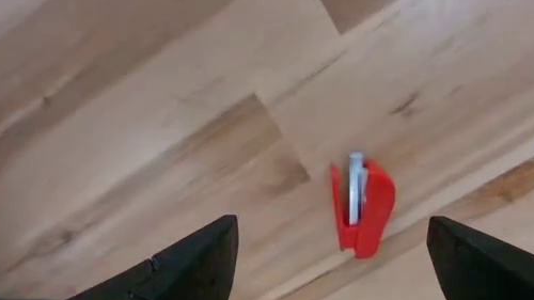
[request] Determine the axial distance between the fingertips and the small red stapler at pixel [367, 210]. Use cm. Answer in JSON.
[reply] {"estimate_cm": 3.3}
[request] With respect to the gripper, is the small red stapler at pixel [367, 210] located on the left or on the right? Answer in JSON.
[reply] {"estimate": "right"}
